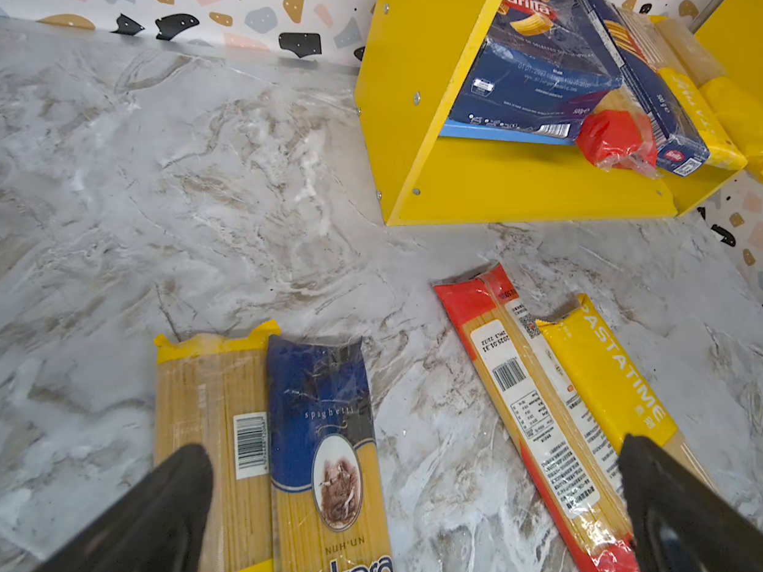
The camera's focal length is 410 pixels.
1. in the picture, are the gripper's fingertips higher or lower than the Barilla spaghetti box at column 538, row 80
lower
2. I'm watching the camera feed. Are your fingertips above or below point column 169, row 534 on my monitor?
above
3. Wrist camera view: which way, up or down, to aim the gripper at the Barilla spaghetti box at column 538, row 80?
up
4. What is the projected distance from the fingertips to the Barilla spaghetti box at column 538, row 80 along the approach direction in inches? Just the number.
10.9
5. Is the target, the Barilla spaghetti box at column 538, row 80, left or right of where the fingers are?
right
